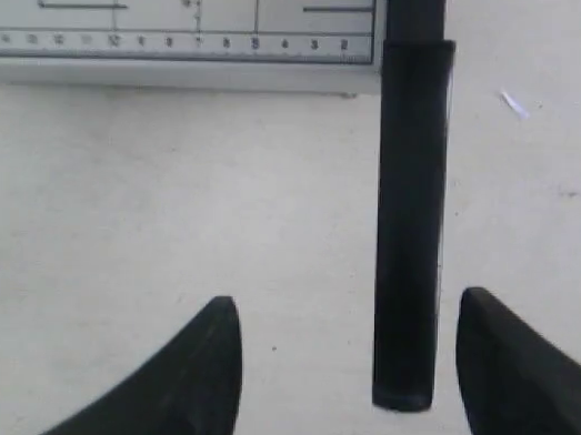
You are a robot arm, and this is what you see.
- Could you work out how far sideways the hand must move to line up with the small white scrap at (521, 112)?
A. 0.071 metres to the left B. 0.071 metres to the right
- B.
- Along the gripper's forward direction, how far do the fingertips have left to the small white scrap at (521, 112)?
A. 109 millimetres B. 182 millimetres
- A.
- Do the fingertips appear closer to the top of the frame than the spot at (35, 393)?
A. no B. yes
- B.
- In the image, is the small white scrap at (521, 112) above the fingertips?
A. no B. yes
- B.
